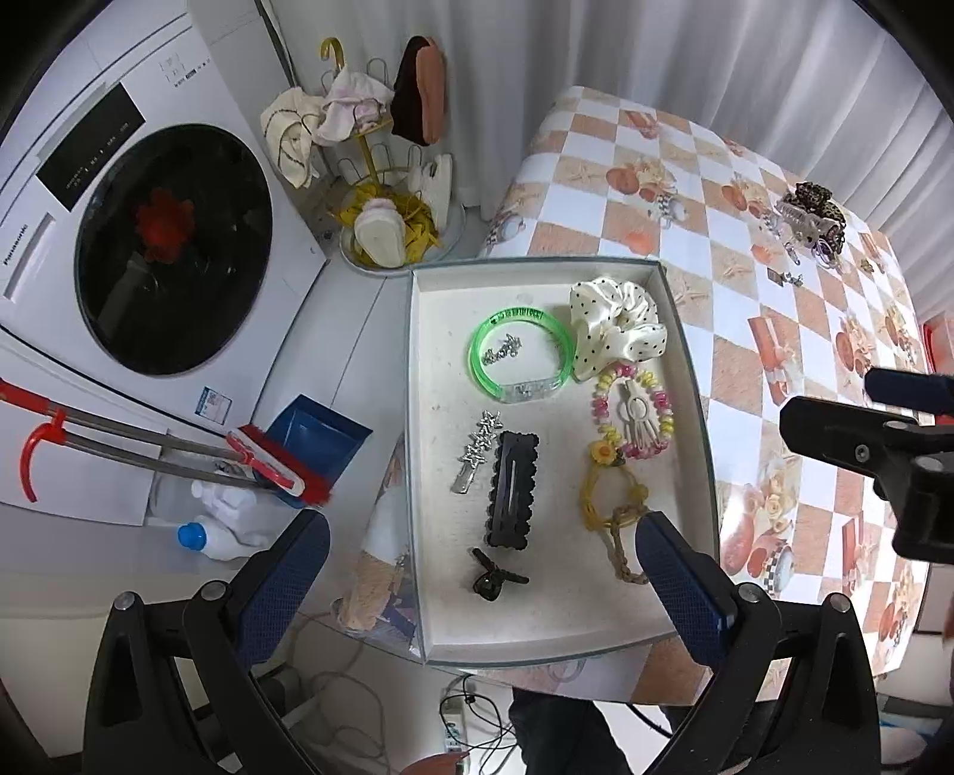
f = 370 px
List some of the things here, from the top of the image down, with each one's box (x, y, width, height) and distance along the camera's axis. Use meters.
white shallow box: [407, 258, 311, 408], 0.229 m
green bracelet: [469, 307, 106, 97], 0.261 m
pink yellow beaded bracelet: [591, 362, 83, 97], 0.260 m
blue dustpan: [265, 395, 107, 114], 0.844 m
silver star hair clip: [451, 410, 52, 84], 0.261 m
black hair clip: [485, 431, 53, 119], 0.248 m
white plastic bottle: [191, 480, 106, 67], 0.660 m
white plastic bottle: [177, 515, 84, 45], 0.577 m
black hair clip: [470, 548, 59, 54], 0.223 m

